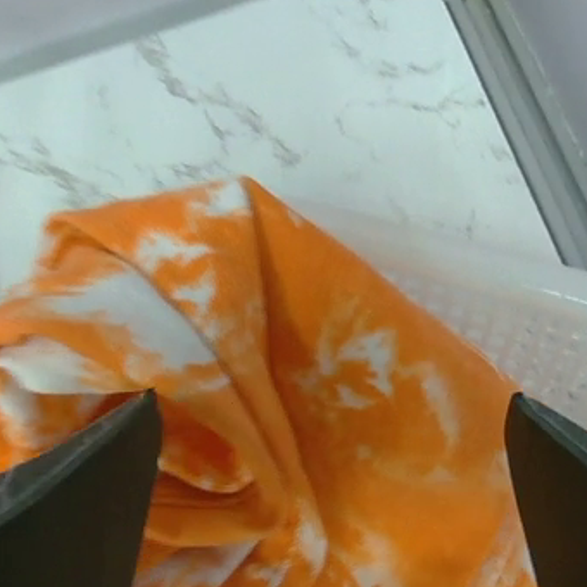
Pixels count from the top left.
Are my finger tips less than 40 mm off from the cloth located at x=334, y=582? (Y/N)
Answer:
N
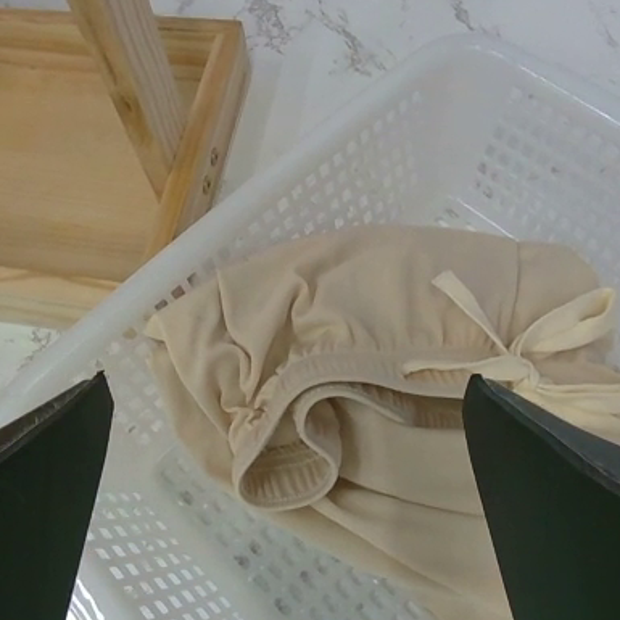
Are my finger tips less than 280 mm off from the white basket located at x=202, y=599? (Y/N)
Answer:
Y
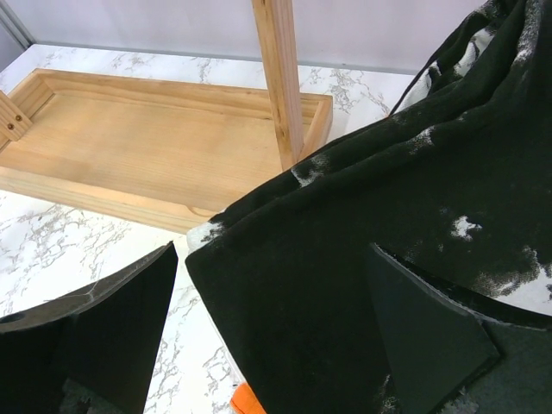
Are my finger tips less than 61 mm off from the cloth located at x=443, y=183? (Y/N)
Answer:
N
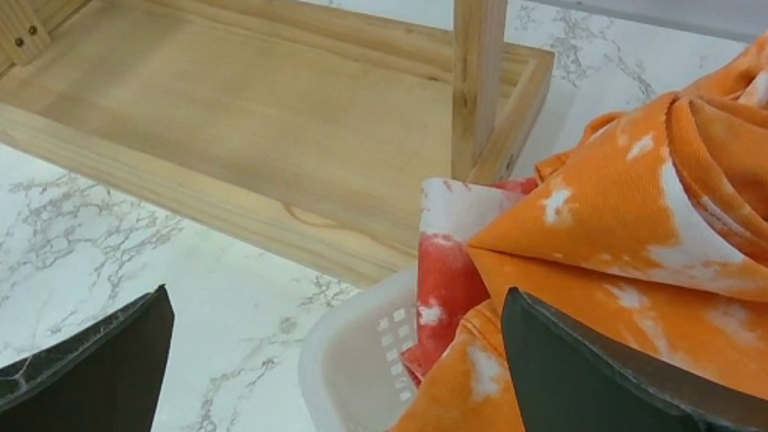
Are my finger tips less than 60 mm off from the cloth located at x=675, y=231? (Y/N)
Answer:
N
